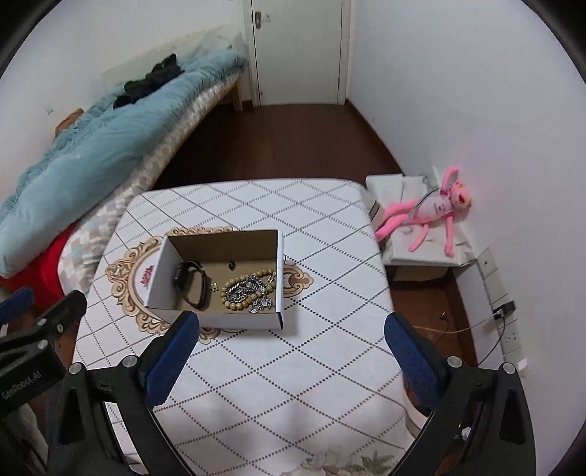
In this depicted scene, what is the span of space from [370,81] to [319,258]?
162.9 centimetres

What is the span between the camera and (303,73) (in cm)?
166.8

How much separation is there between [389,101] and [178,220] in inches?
52.86

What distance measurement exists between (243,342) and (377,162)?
1373 mm

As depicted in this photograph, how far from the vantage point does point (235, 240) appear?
0.321 meters

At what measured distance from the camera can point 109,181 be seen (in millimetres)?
441

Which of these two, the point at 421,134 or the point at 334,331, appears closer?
the point at 334,331

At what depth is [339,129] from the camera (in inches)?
62.05

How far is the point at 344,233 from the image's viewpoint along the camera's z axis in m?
0.391

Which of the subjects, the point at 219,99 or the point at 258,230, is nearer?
the point at 258,230

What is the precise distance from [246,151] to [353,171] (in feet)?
2.320

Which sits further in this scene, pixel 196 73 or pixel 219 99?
pixel 219 99

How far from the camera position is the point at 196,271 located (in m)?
0.348

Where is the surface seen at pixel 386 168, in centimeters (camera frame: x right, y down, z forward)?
(59.6, -50.4, 127.1)

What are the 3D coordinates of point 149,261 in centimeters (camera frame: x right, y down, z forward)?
(-26.6, 2.5, 36.3)

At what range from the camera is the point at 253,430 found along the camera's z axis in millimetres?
213

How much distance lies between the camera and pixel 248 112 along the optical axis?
6.019 feet
